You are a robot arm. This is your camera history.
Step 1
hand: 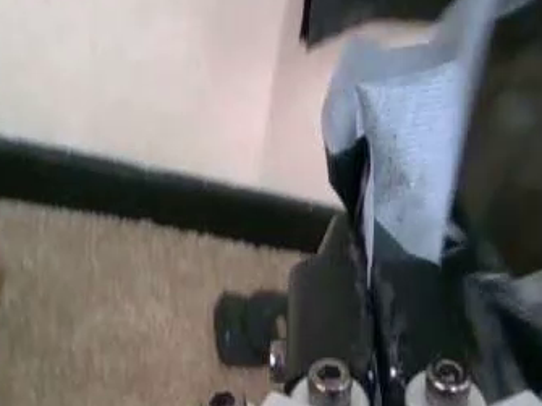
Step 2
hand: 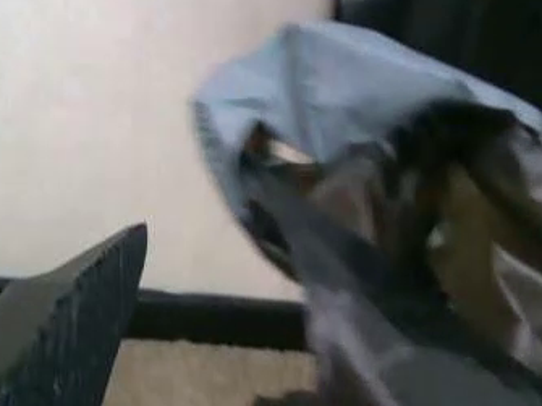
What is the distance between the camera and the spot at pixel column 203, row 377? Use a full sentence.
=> The camera is 54.1 centimetres from the spot at pixel column 203, row 377.
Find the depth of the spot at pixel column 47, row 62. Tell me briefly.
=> Depth: 42.7 centimetres.
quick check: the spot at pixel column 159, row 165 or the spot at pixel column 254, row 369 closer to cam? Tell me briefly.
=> That would be the spot at pixel column 159, row 165.
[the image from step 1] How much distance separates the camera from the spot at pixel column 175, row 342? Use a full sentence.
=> The spot at pixel column 175, row 342 sits about 45.7 centimetres away.
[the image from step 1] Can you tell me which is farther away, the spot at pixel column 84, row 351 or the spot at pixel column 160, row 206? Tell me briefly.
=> Farther: the spot at pixel column 160, row 206
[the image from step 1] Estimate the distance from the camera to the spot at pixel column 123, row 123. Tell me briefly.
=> I'd say 46.1 centimetres.
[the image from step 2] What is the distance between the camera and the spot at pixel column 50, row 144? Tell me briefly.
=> Around 45.7 centimetres.
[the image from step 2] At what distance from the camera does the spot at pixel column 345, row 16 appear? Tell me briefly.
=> Its depth is about 35.8 centimetres.
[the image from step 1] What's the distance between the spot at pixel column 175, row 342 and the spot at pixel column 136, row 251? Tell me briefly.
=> 7.9 centimetres
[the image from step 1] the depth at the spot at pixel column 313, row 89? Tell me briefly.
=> 45.5 centimetres.
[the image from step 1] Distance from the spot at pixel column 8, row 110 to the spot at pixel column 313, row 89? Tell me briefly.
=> I get 25.1 centimetres.
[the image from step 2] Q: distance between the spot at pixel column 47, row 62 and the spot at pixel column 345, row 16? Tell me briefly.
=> 23.5 centimetres or so.
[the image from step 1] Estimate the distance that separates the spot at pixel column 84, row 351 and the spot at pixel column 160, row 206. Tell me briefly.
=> Approximately 12.3 centimetres.
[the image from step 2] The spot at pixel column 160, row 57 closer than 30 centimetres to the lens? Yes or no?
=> no
